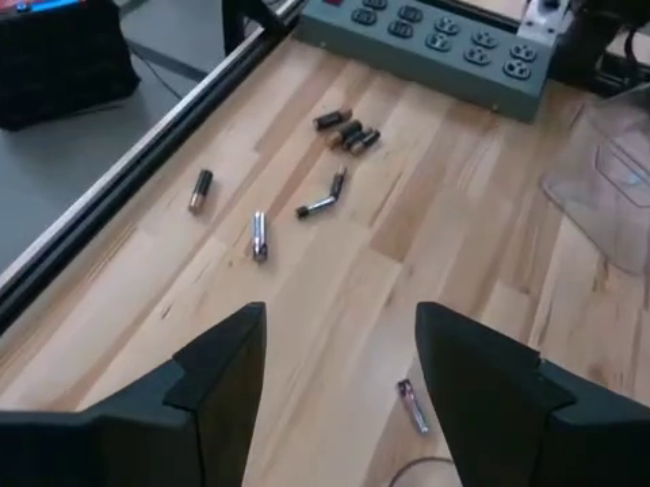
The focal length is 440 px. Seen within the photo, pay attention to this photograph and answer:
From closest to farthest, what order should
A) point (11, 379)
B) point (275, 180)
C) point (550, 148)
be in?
point (11, 379) → point (275, 180) → point (550, 148)

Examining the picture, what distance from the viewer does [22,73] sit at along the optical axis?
1416 mm

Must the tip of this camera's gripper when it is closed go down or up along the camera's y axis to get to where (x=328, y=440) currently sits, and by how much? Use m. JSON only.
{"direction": "down", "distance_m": 0.136}

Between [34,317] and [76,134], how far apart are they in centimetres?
148.2

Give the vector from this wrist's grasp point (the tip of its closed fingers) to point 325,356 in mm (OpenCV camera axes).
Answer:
(-5, 78, 270)

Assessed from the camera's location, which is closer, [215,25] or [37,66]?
[37,66]

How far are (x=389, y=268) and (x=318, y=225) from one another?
0.08 metres

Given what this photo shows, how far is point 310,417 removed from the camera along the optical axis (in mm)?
353

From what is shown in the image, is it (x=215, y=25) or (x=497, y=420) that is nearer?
(x=497, y=420)

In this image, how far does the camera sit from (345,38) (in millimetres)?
569

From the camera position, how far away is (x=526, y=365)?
0.240 feet

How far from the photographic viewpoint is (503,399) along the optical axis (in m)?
0.07

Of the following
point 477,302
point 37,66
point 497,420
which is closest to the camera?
point 497,420

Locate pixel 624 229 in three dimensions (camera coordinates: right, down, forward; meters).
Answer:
(0.323, -0.015, 0.482)

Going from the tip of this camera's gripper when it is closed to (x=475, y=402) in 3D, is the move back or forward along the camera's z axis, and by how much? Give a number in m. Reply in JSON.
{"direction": "back", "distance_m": 0.031}

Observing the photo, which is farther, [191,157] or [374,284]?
[191,157]

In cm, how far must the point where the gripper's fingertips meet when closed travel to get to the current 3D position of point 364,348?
28.8

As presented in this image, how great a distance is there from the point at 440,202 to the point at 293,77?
0.25 m

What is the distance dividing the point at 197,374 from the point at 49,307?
1.257ft

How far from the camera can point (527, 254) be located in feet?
1.49

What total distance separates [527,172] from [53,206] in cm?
147.1

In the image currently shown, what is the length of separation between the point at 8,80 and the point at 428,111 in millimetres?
1515

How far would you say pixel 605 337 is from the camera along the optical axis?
0.41 metres

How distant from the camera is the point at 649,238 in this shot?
1.571 ft

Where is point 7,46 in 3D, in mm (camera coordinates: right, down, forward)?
(-998, -619, 1328)

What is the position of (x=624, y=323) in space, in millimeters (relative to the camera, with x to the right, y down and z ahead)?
(284, 76, 423)

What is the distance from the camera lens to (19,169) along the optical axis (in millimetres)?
1494
